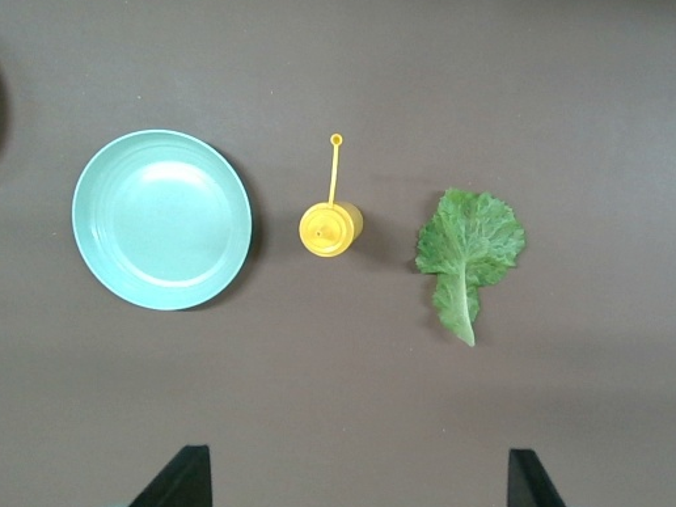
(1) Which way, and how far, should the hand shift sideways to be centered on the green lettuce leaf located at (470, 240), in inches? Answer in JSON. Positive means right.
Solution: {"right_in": 3.8}
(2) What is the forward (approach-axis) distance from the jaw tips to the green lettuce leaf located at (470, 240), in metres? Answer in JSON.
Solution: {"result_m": 0.411}
